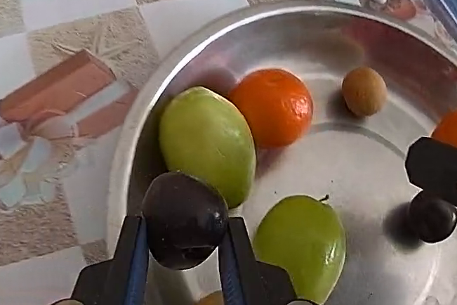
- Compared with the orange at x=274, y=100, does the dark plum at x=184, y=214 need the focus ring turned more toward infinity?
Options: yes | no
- no
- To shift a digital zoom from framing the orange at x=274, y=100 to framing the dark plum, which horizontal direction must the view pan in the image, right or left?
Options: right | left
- left
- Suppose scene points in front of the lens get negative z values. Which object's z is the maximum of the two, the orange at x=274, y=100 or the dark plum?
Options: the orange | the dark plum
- the dark plum
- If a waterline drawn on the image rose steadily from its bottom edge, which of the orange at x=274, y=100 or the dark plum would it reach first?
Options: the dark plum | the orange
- the dark plum
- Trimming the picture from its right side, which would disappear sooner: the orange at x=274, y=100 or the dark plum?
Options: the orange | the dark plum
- the orange
